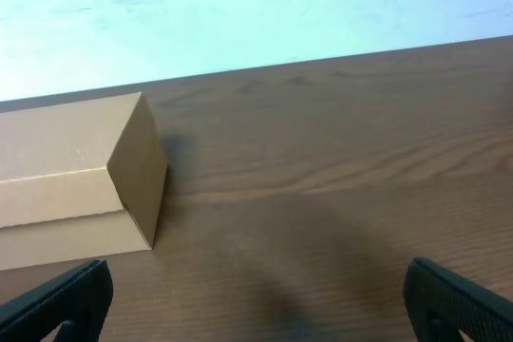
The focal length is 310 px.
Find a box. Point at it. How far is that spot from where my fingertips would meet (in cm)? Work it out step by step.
Where the fingertips would meet: at (255, 282), depth ≈ 9.5 cm
Box: at (61, 165), depth ≈ 23.2 cm
Ahead = object depth - fingertip depth = 23.2 - 9.5 = 13.7 cm
Right of the fingertips ≈ -14.7 cm
Down from the fingertips ≈ -3.8 cm
Total distance = sqrt(ahead^2 + right^2 + down^2) = sqrt(13.7^2 + (-14.7)^2 + (-3.8)^2) = 20.5 cm
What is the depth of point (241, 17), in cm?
54.3
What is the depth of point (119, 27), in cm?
54.1
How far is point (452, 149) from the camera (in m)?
0.359
